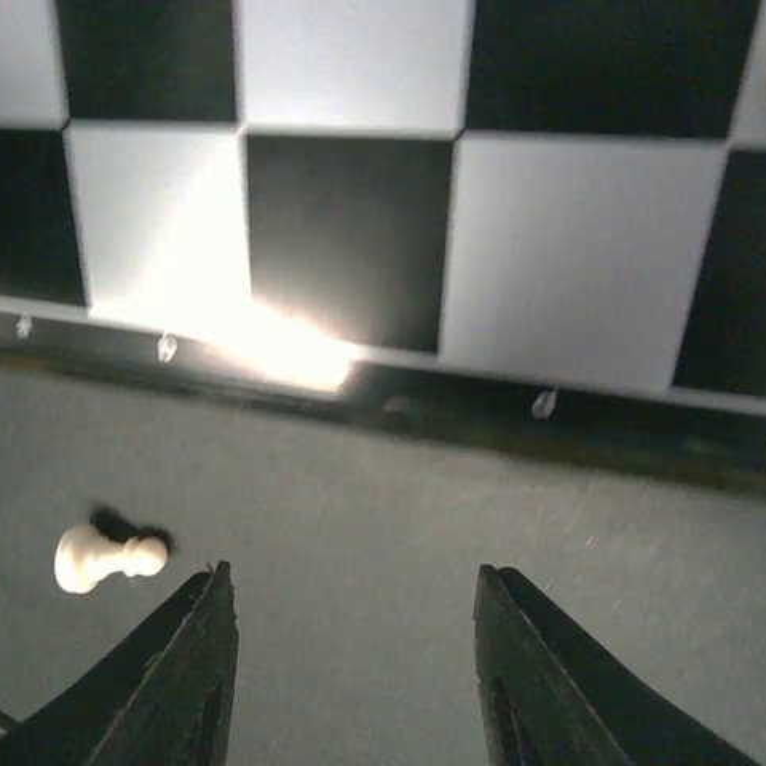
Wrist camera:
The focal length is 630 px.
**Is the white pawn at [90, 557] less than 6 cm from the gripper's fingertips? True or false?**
false

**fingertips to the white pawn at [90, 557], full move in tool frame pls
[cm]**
6.5 to the left, 3.4 down, 4.7 forward

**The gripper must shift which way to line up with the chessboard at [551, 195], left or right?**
right

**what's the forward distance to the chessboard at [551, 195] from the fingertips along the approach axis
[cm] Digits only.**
1.2

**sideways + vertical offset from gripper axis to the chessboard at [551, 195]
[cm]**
2.5 to the right, 5.9 up

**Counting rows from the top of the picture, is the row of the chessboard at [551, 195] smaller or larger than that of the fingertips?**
smaller

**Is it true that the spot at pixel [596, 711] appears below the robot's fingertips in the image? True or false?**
true

